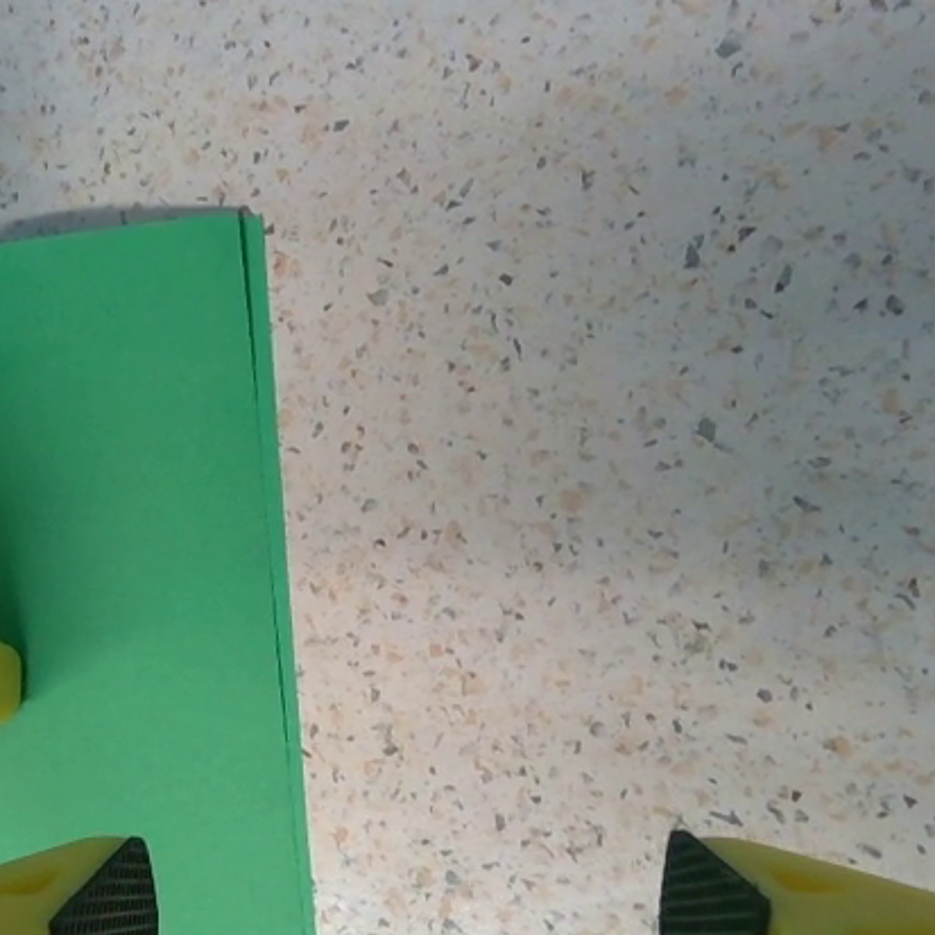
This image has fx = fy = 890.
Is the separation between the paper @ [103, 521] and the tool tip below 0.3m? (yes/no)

Yes.

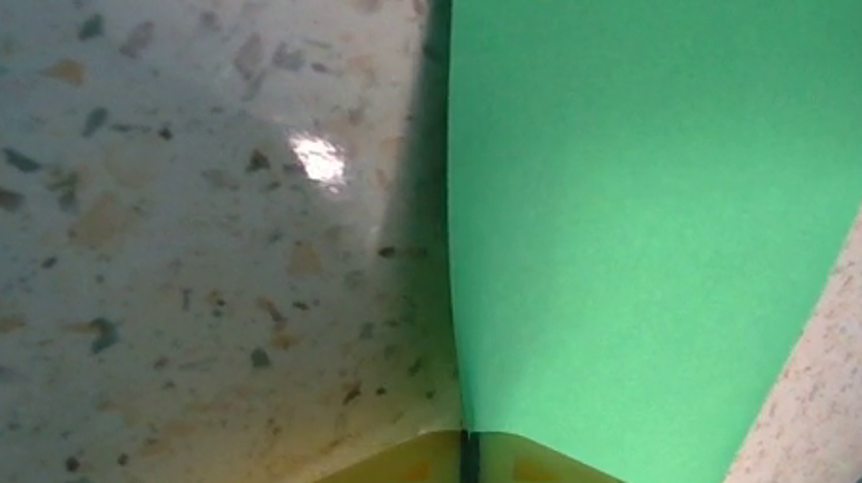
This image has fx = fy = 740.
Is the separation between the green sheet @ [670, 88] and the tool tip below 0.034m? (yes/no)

No.

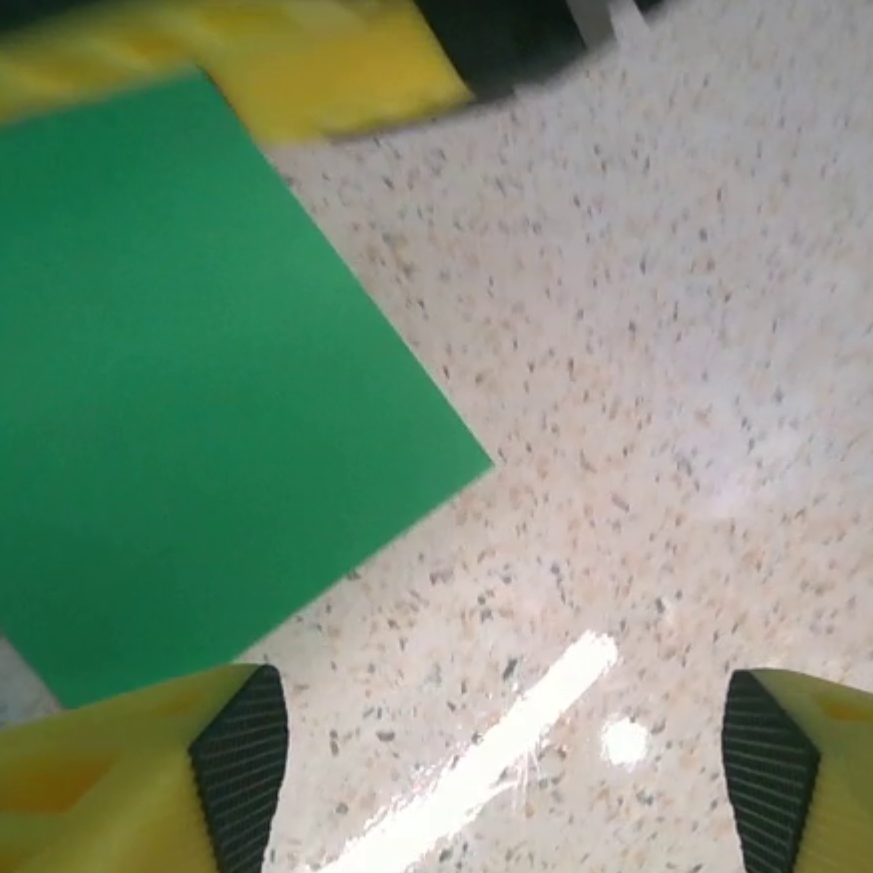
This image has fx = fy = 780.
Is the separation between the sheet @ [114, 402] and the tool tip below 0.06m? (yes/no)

No.

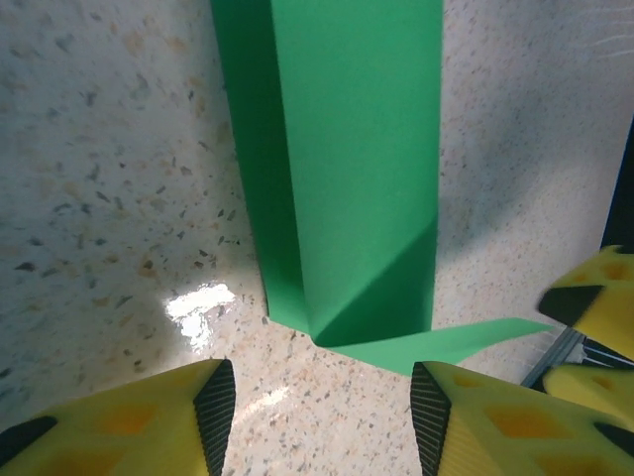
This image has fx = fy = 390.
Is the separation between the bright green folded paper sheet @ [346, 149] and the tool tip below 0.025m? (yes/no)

No.

